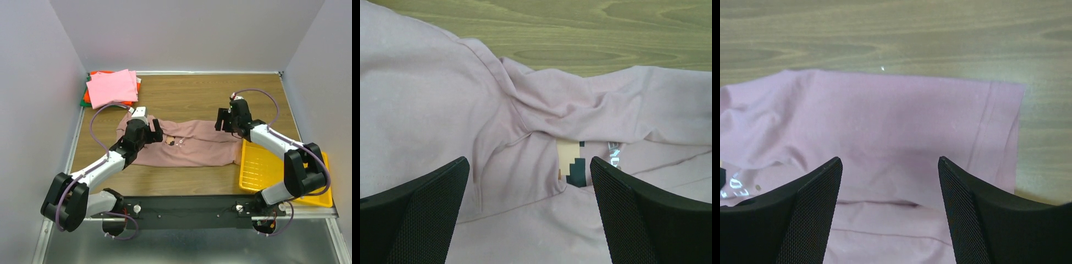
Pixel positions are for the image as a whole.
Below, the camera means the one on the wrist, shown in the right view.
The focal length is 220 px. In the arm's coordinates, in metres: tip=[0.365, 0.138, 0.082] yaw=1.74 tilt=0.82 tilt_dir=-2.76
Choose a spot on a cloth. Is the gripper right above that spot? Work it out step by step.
Cloth: at (896, 126)
Going straight down, the gripper lands at: (905, 148)
Gap right in the picture: about -0.010 m
Gap up in the picture: about 0.021 m
Picture right, in the arm's axes = (cos(yaw), sin(yaw)) = (cos(1.74), sin(1.74)) = (-0.168, 0.986)
Picture up, in the arm's axes = (-sin(yaw), cos(yaw)) = (-0.986, -0.168)
Move = gap right * picture right + gap up * picture up = -0.010 * (-0.168, 0.986) + 0.021 * (-0.986, -0.168) = (-0.019, -0.013) m
New position = tip + move = (0.365, 0.138) + (-0.019, -0.013) = (0.346, 0.125) m
Distance to move = sqrt((-0.019)^2 + (-0.013)^2) = 0.023 m
Lined up (within 0.02 m)? 0.023 >= 0.02, so no
